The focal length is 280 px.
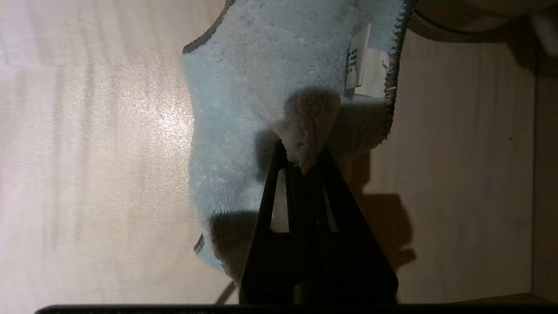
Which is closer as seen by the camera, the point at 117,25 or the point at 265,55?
the point at 265,55

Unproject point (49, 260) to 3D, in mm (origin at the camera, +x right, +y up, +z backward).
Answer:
(-161, -71, -196)

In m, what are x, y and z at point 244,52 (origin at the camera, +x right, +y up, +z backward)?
(-0.019, 0.055, -0.149)

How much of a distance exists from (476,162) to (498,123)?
0.120ft

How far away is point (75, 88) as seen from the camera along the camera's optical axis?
0.630ft

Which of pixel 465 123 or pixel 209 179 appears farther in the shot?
pixel 465 123

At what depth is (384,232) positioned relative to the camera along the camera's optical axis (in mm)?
229

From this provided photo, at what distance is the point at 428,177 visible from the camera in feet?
0.758

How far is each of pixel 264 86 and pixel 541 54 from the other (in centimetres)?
23.0

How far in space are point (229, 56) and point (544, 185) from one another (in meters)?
0.270

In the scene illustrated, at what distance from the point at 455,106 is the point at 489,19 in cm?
6.6

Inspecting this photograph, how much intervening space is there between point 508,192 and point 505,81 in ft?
0.308

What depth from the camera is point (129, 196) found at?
0.201 m

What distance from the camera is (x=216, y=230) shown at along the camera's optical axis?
0.542 feet

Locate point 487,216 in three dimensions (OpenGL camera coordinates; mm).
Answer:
(177, -50, -240)

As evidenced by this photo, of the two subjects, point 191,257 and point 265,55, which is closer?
point 265,55

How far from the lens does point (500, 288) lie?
0.803 feet

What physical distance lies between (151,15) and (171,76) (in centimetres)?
4.4

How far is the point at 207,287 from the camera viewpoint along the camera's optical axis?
0.696 feet

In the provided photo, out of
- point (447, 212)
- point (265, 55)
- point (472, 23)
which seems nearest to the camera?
point (265, 55)

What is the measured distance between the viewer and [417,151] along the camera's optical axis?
0.228 metres

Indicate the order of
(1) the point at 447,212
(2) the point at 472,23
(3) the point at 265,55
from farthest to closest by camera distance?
(1) the point at 447,212 > (2) the point at 472,23 > (3) the point at 265,55

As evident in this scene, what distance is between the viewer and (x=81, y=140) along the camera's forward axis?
0.195m
